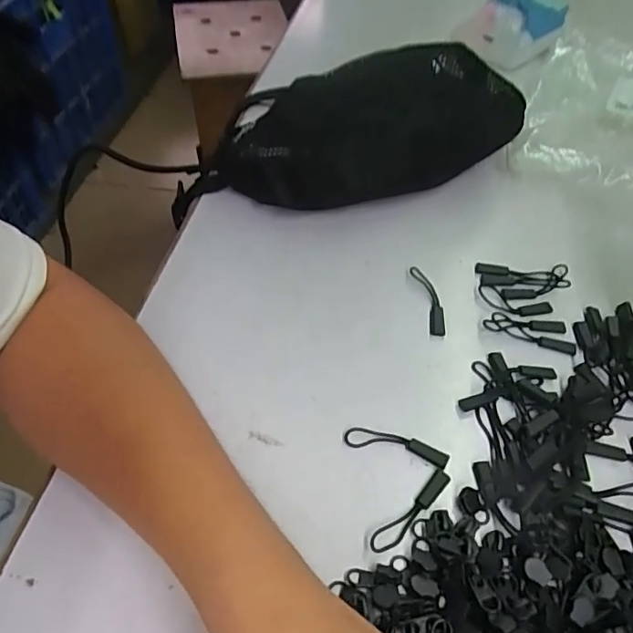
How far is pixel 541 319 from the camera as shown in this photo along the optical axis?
0.381 m

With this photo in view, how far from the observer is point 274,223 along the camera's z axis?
1.408 ft

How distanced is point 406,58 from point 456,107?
0.056 m

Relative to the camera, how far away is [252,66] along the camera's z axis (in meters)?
1.215

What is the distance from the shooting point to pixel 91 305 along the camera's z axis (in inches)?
11.12

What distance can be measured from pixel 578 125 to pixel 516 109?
0.067 metres

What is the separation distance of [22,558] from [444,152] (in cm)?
39.4

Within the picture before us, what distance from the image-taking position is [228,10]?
3.906 ft

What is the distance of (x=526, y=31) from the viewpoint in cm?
59.4

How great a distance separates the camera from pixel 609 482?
308 millimetres

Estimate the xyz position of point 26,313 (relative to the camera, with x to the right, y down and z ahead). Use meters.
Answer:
(-0.147, -0.002, 0.272)

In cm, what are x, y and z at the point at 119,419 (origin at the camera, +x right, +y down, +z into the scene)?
(-8.6, 4.5, 23.5)

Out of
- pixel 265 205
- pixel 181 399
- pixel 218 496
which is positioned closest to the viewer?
pixel 218 496

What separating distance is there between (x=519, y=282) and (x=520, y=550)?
19.9 centimetres

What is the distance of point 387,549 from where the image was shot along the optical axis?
277 mm

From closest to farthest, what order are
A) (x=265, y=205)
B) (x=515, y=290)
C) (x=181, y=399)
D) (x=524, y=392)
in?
(x=181, y=399), (x=524, y=392), (x=515, y=290), (x=265, y=205)

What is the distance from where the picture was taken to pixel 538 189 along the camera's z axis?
0.447 meters

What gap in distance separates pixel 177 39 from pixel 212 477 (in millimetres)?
1170

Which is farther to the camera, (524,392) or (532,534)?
(524,392)

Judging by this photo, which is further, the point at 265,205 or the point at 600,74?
the point at 600,74

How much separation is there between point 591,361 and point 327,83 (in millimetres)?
288

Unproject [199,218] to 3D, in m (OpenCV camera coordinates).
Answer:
(-0.095, -0.079, 0.432)

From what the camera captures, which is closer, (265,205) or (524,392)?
(524,392)
